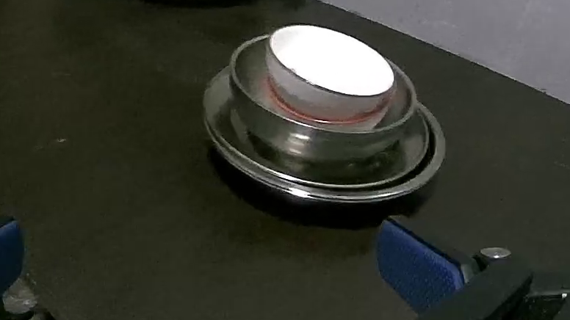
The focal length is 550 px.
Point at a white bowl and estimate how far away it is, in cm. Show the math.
Pixel: (326, 75)
Edge pixels: (266, 59), (390, 93)
Size in pixels = √((390 − 266)² + (93 − 59)²) = 129 px
Actual size ≈ 8.2 cm
Depth = focal length × actual size ÷ size in pixels = 550 × 8.2 ÷ 129 = 35.0 cm
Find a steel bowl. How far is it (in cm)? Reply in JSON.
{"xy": [305, 141], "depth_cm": 31.7}
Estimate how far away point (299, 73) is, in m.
0.327
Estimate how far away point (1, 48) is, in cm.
50.4
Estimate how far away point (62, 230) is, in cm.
30.4
